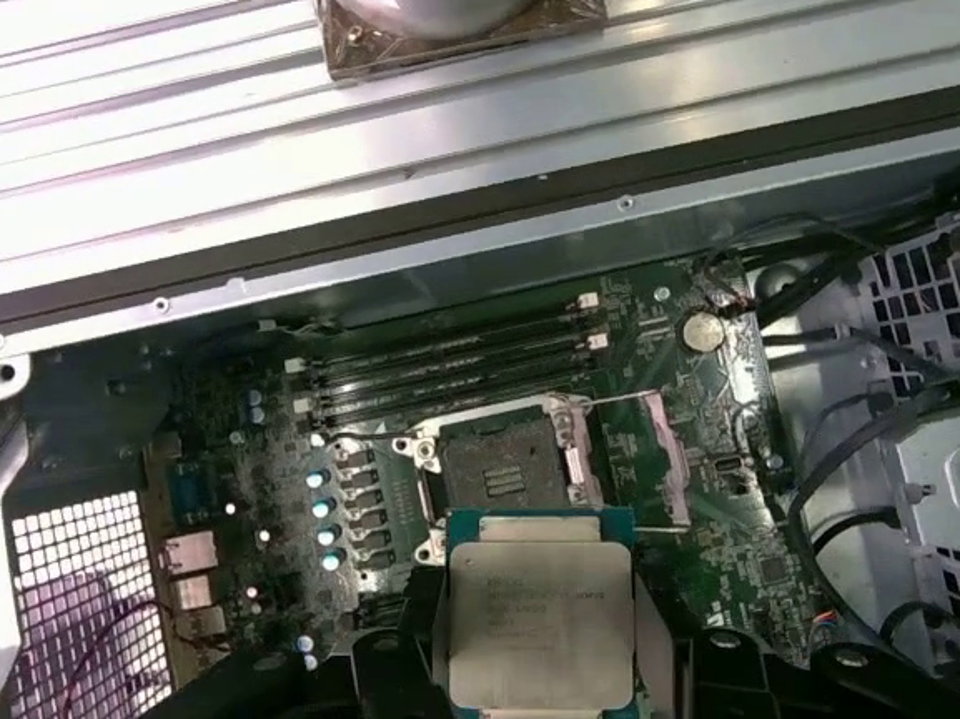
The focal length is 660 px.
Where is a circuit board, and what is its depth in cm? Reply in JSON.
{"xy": [664, 373], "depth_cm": 33.4}
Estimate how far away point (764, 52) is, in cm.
36.7
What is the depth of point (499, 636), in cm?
15.2
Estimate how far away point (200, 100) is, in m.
0.377
